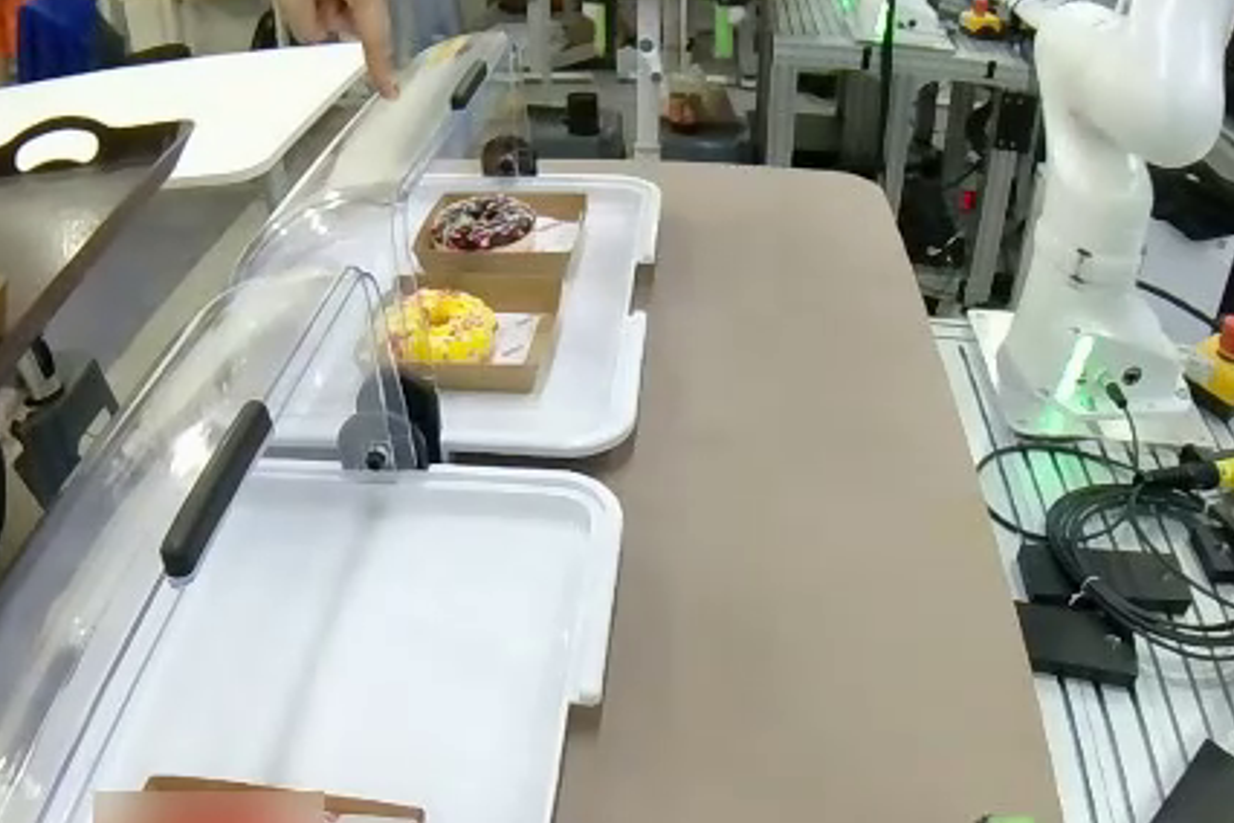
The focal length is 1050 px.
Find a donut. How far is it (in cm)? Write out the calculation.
Position in the image: (473, 224)
Endpoints: (435, 223), (534, 223)
Span in the image = 534 - 435 = 99 px
True span ~ 8.8 cm
Depth = focal length * true span / span in the image = 1050 * 8.8 / 99 = 93.3 cm
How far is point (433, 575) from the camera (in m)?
0.62
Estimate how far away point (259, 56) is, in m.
1.54
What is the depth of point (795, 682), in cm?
56.7
